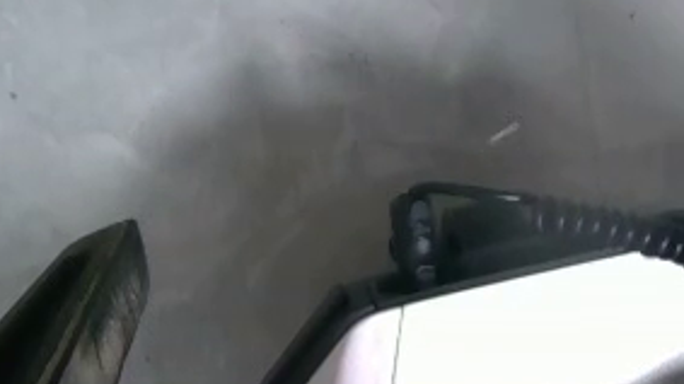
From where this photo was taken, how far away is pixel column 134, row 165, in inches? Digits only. 24.6
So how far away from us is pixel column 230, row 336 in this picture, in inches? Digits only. 26.2
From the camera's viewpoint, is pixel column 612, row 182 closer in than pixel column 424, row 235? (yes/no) no
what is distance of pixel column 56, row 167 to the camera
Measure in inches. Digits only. 24.4
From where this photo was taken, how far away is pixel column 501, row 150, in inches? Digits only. 25.4
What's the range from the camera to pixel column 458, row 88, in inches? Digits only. 25.0
